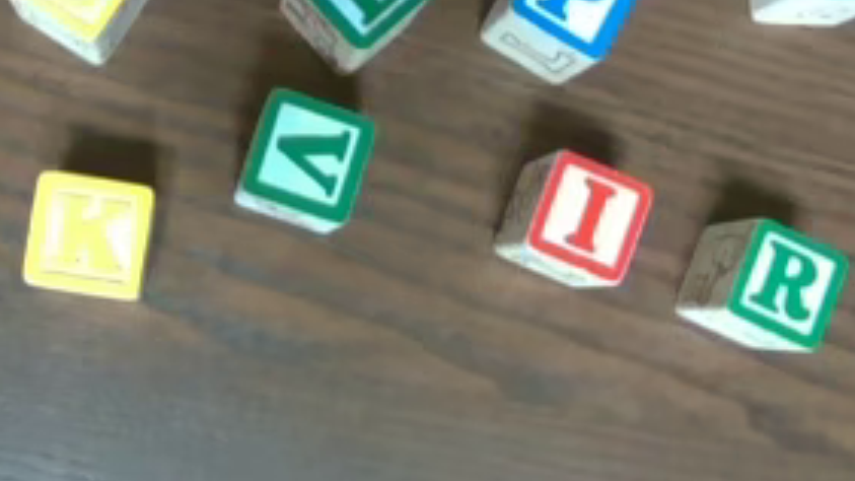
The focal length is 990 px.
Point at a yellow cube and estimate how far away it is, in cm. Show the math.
Position in the image: (89, 223)
Edges: (80, 294), (97, 176)
Apparent size = √((97 − 80)² + (294 − 176)²) = 119 px
Actual size ≈ 3.1 cm
Distance from the camera = focal length × actual size / apparent size = 990 × 3.1 / 119 = 25.8 cm
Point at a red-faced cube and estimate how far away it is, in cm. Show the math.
Position in the image: (576, 208)
Edges: (512, 196), (636, 245)
Apparent size = √((636 − 512)² + (245 − 196)²) = 133 px
Actual size ≈ 3.7 cm
Distance from the camera = focal length × actual size / apparent size = 990 × 3.7 / 133 = 27.5 cm
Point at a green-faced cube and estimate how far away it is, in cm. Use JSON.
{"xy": [768, 275], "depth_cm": 27.7}
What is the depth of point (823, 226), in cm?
31.2
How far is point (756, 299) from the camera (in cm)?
27.6
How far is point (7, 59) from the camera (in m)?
0.288
